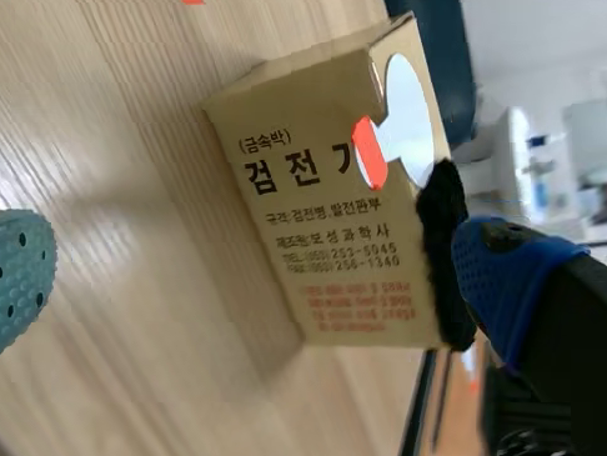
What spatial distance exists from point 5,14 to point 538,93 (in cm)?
277.7

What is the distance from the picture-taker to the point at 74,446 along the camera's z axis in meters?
0.187

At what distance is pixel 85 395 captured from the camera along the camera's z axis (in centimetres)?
19.3

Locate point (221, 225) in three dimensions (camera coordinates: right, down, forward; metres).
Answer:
(-0.047, -0.002, 0.278)

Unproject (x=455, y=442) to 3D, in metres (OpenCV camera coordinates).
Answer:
(0.195, 0.276, 0.630)

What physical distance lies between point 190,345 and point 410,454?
339 mm

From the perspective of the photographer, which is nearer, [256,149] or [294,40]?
[256,149]

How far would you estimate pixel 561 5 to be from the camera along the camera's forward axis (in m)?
1.954

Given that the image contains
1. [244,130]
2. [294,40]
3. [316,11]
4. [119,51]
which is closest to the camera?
[119,51]

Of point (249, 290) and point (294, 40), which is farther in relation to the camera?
point (294, 40)

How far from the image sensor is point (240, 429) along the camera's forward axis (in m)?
0.274

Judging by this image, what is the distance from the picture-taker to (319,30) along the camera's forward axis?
424mm

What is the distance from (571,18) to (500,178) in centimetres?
74.4

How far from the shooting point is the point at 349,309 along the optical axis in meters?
0.304

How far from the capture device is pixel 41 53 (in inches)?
7.53

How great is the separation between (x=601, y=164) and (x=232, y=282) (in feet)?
9.342

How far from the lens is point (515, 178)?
90.43 inches

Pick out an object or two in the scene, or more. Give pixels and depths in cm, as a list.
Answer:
- brown cardboard box (324,216): 27.7 cm
